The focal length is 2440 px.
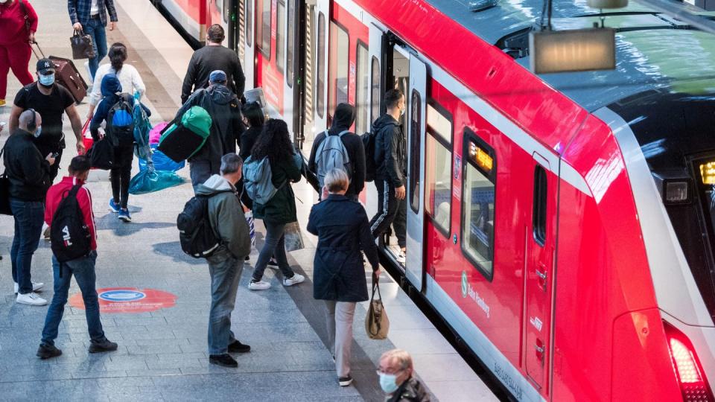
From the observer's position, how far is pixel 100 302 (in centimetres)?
1988

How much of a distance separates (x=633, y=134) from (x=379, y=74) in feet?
28.1

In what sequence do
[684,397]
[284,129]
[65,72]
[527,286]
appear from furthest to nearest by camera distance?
1. [65,72]
2. [284,129]
3. [527,286]
4. [684,397]

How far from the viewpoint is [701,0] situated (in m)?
25.4

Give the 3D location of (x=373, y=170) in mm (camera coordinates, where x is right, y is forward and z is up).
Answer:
(137, 20880, 265)

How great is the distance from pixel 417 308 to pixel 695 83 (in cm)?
635

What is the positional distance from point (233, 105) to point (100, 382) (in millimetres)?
6166

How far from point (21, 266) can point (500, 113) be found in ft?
16.7

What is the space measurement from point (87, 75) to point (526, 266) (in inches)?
845

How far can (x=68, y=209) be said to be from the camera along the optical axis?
16.8 m

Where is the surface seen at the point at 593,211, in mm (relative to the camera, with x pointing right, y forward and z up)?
(1265, 13091, -54)

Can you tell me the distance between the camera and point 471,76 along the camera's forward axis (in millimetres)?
16942

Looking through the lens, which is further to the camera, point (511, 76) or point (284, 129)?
point (284, 129)

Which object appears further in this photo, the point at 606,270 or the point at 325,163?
the point at 325,163

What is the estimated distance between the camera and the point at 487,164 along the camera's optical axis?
646 inches

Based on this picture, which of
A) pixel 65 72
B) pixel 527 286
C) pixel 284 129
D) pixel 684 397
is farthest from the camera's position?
pixel 65 72

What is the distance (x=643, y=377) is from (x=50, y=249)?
10.7 meters

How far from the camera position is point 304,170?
26.8m

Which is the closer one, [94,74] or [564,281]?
[564,281]

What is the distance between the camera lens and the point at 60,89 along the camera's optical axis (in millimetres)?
21569

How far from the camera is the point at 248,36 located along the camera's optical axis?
3248cm

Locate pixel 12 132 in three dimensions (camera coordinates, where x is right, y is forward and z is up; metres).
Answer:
(-2.79, 19.71, 0.56)

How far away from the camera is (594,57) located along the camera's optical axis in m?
13.7
